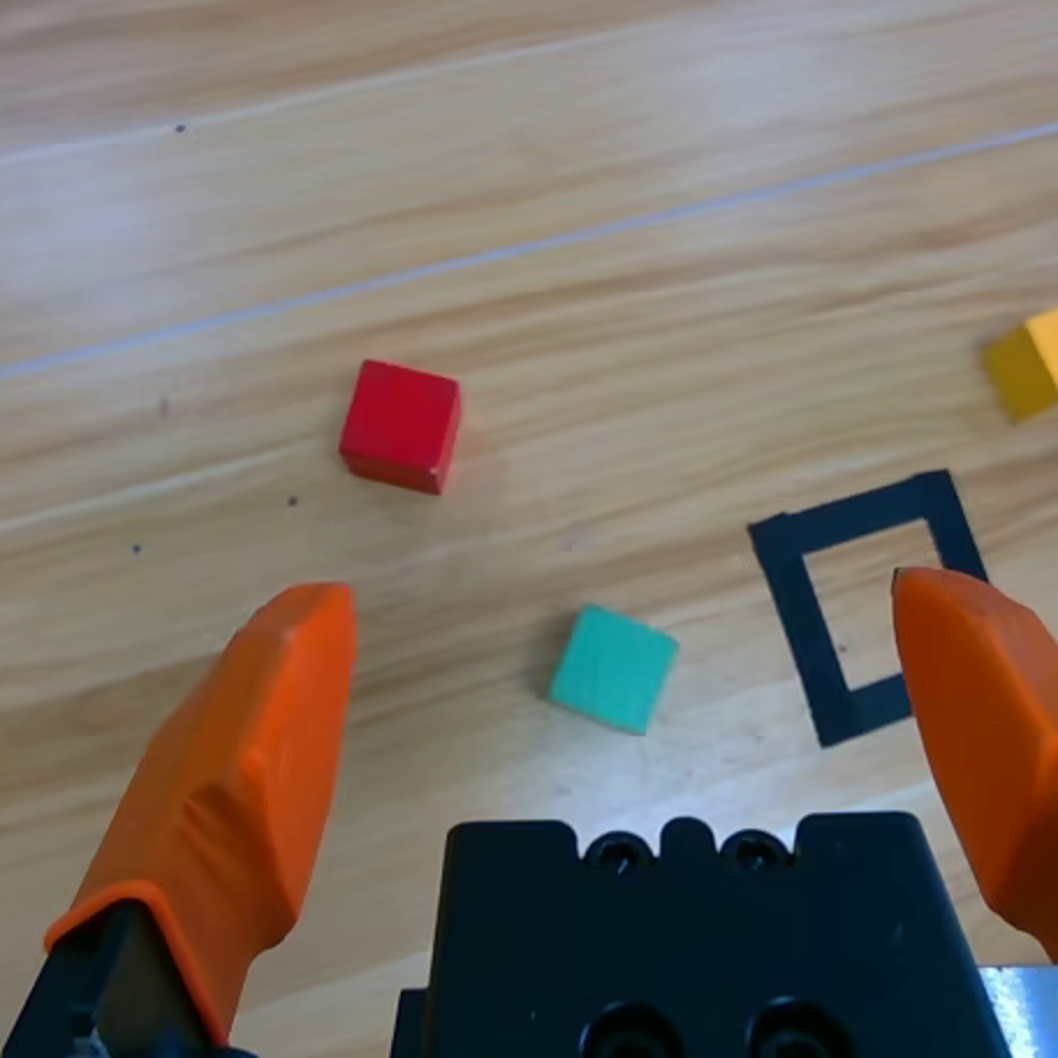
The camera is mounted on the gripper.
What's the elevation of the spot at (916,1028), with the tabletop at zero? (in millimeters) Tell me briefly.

Relative to the tabletop, the height of the spot at (916,1028) is 325 millimetres.

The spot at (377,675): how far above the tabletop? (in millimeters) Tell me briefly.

Relative to the tabletop, the height of the spot at (377,675) is 0 millimetres.

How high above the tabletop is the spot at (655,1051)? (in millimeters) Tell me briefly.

Measured up from the tabletop, the spot at (655,1051) is at 322 millimetres.

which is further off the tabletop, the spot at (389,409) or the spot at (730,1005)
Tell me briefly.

The one that's higher is the spot at (730,1005).

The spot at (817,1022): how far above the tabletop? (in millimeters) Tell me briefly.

Relative to the tabletop, the height of the spot at (817,1022) is 321 millimetres.

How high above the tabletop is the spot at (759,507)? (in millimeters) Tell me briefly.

The spot at (759,507) is 0 millimetres above the tabletop.

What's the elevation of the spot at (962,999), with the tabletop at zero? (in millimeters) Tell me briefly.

Measured up from the tabletop, the spot at (962,999) is at 324 millimetres.

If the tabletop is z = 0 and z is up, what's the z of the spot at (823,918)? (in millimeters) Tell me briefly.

Measured up from the tabletop, the spot at (823,918) is at 317 millimetres.

